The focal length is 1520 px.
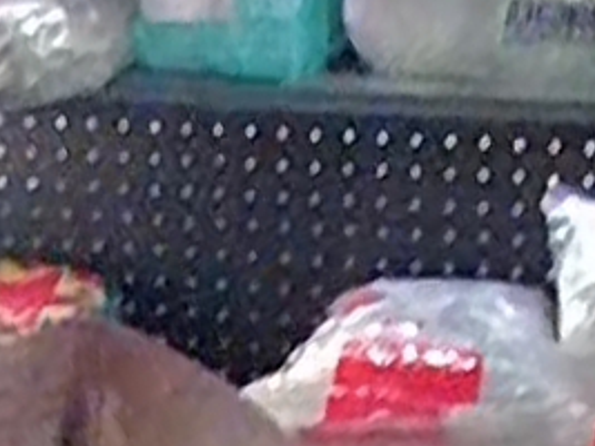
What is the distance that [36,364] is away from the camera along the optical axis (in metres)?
0.810

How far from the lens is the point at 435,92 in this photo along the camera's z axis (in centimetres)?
87.3

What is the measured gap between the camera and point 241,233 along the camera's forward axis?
120.0cm

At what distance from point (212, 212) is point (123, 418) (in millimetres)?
388

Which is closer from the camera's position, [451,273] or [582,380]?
[582,380]

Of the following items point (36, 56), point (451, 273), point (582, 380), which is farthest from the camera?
point (451, 273)

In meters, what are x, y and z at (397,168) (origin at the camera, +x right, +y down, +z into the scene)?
(0.075, -0.041, 1.143)

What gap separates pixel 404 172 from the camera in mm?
1145

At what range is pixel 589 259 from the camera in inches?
39.35

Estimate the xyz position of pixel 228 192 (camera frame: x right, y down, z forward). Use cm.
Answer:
(-5.4, -2.3, 118.4)

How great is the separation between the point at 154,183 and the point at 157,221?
0.115 ft

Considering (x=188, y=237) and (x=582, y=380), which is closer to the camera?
(x=582, y=380)

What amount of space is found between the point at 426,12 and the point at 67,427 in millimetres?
316

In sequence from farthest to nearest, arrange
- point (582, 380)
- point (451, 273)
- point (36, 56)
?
point (451, 273) → point (582, 380) → point (36, 56)

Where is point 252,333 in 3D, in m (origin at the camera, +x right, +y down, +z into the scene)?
(-0.035, 0.087, 1.224)

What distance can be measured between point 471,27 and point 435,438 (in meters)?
0.248

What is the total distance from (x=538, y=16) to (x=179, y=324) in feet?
1.647

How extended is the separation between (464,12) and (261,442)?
0.974ft

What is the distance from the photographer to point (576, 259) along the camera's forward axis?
3.296 ft

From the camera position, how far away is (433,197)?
114.7cm

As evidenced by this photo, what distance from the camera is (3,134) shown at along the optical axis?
1.167m

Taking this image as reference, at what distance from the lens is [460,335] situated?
3.317 ft

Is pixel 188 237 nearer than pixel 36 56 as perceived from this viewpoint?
No
